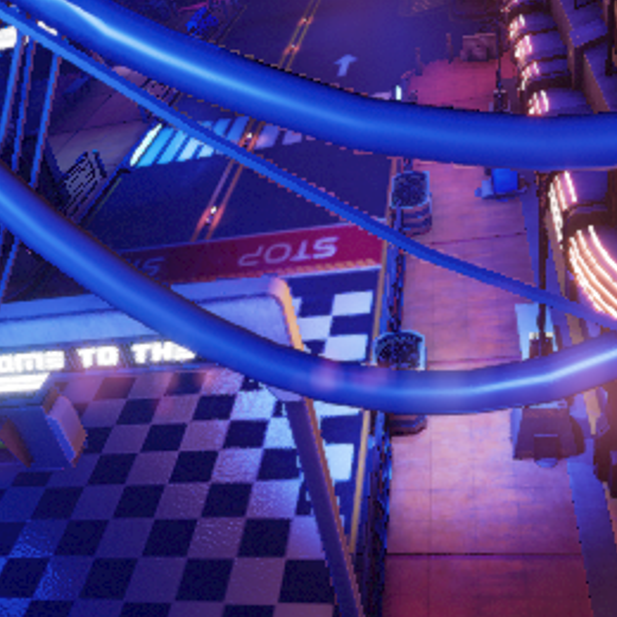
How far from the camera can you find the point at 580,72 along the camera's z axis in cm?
1403

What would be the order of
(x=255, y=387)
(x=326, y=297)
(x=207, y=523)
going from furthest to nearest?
(x=326, y=297) → (x=255, y=387) → (x=207, y=523)

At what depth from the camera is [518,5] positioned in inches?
732

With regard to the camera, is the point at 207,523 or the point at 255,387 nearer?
the point at 207,523

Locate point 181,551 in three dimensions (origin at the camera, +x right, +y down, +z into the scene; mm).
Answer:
(-2311, 4410, 13179)

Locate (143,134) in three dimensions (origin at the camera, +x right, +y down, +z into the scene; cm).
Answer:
(-711, -724, 3261)

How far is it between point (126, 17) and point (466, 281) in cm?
1619

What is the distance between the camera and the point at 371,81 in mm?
32600

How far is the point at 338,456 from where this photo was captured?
14501mm

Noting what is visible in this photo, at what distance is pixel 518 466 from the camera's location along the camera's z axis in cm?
1325

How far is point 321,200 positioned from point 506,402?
1241mm

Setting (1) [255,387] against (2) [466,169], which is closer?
(1) [255,387]

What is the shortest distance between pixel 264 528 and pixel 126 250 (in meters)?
13.1

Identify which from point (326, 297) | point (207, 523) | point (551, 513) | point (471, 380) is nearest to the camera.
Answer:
point (471, 380)

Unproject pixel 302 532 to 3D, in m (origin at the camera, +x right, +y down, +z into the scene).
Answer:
(-0.14, 3.99, 13.07)

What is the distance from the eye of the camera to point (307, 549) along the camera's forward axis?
12736 millimetres

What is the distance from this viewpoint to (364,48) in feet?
121

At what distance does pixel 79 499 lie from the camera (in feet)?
48.5

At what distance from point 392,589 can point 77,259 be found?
32.3 feet

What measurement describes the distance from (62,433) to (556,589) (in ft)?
26.2

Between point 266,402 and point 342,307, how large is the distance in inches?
145

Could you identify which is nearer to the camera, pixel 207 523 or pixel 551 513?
pixel 551 513

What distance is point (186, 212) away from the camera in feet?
83.6
